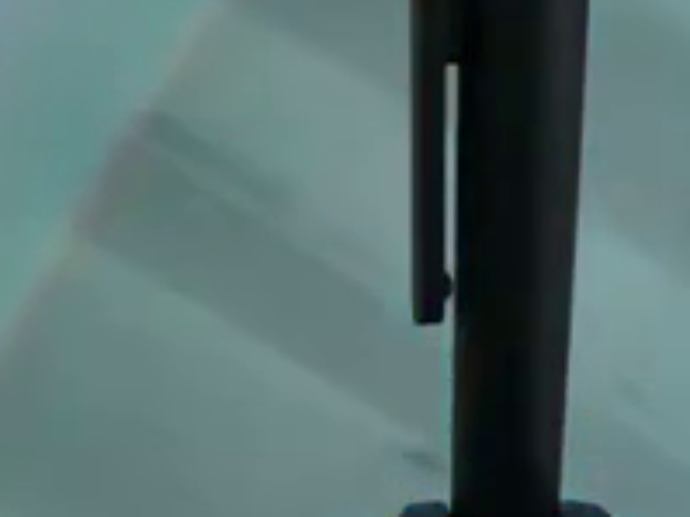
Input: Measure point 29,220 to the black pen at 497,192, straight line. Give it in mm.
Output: 109
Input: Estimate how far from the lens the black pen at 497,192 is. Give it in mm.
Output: 88
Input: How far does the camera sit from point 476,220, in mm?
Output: 90
